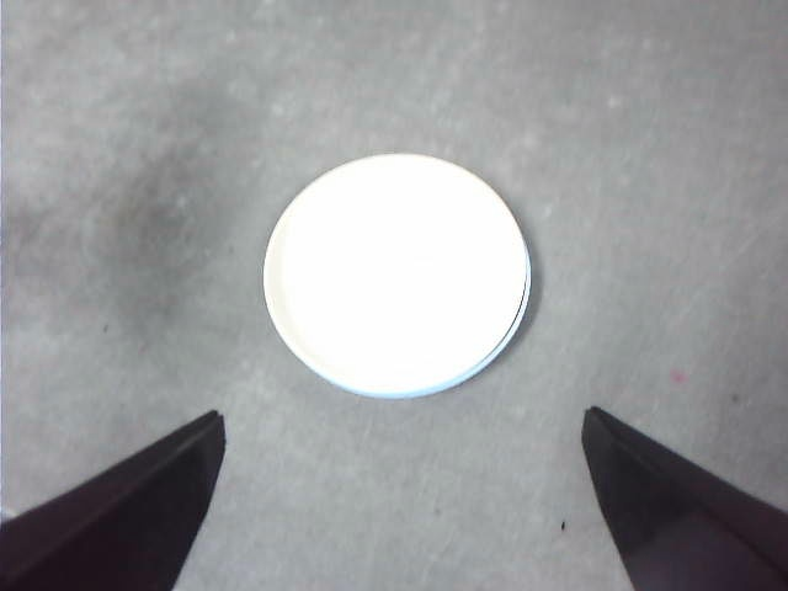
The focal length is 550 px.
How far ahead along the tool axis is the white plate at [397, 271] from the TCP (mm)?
332
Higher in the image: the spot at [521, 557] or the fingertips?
The fingertips.
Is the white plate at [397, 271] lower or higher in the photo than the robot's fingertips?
Higher.
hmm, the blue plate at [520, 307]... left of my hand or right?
right
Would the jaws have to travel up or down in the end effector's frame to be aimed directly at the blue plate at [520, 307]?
down
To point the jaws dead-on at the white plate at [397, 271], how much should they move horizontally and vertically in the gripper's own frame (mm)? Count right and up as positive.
-6, -77
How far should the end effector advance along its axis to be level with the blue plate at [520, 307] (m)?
0.276
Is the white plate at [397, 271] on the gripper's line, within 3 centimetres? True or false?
False.
